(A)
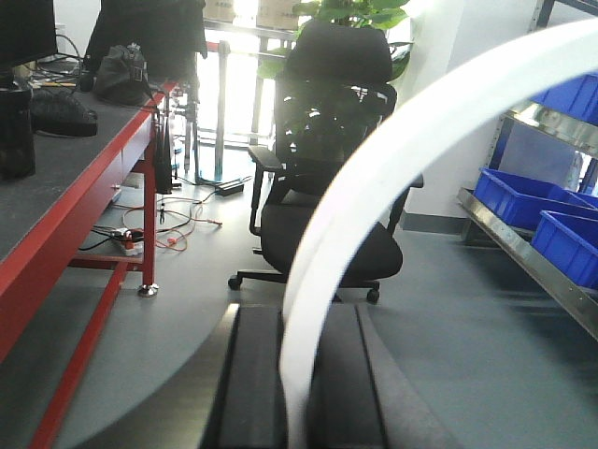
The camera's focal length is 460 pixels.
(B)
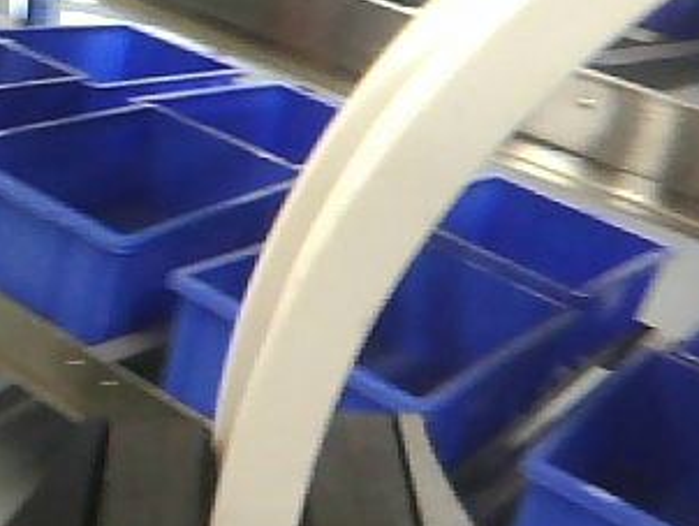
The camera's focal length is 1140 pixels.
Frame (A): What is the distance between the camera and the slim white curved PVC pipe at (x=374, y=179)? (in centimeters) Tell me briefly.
About 8 cm.
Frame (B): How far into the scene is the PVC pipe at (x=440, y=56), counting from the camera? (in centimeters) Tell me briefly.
9 cm or so.
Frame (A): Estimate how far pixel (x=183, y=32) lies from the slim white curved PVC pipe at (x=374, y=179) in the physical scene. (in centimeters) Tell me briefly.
About 189 cm.
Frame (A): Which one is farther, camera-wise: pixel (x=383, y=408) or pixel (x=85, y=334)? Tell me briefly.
Pixel (x=85, y=334) is further away.
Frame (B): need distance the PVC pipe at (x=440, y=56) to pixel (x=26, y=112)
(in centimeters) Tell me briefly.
They're about 185 cm apart.
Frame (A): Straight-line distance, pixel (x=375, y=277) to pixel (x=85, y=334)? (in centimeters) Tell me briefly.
Roughly 93 cm in a straight line.
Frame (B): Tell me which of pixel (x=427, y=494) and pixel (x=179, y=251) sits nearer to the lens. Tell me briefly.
Pixel (x=427, y=494), I think.
